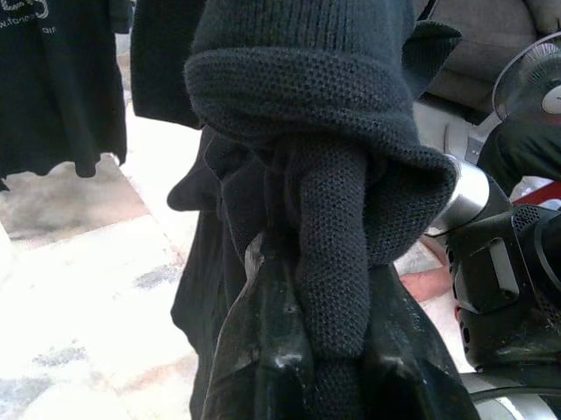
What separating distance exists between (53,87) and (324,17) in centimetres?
79.1

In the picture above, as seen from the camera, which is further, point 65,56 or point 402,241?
point 65,56

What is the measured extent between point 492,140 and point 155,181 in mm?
1019

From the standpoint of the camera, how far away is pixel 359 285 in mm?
60

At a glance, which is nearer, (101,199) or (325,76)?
(325,76)

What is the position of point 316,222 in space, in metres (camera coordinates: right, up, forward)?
(0.005, -0.002, 0.062)

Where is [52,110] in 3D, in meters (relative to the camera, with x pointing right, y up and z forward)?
(-0.475, 0.206, 0.715)

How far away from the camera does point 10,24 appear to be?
0.572 meters

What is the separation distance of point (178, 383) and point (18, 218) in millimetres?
592

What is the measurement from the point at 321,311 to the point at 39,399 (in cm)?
93.6

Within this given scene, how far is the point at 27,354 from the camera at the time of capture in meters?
0.775

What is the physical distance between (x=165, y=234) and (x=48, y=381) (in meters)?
0.421

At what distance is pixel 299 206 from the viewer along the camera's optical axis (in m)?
0.069

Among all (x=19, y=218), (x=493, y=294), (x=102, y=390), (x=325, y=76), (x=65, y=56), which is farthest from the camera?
(x=19, y=218)

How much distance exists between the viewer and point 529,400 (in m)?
0.220

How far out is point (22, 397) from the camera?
2.412 ft

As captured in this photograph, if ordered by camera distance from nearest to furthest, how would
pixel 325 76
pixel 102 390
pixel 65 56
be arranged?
1. pixel 325 76
2. pixel 65 56
3. pixel 102 390

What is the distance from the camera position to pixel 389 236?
0.222ft

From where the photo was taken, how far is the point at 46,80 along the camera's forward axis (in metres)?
0.662

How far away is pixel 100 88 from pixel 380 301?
2.708ft

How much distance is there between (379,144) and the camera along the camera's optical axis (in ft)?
0.198

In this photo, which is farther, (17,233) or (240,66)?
(17,233)

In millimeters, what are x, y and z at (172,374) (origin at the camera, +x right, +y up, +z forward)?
(-265, -378, 826)
